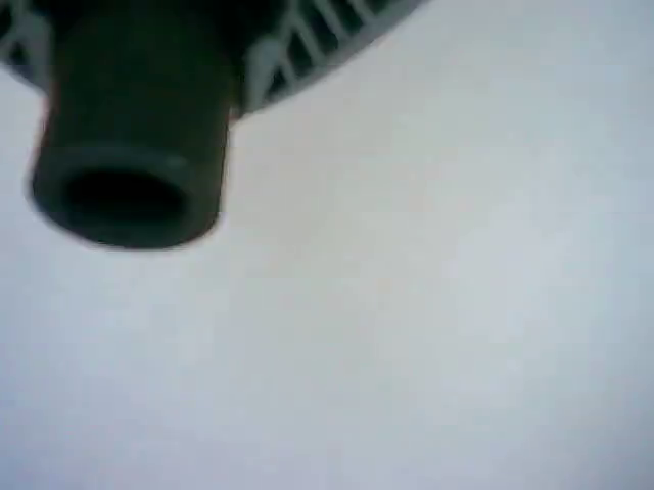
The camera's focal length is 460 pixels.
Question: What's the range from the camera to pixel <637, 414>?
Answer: Approx. 26.1 cm

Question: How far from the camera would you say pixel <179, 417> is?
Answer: Approx. 25.2 cm

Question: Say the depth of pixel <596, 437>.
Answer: Approx. 25.5 cm

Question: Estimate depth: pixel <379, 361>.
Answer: Approx. 27.0 cm

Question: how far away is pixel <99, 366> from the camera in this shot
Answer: Approx. 26.3 cm

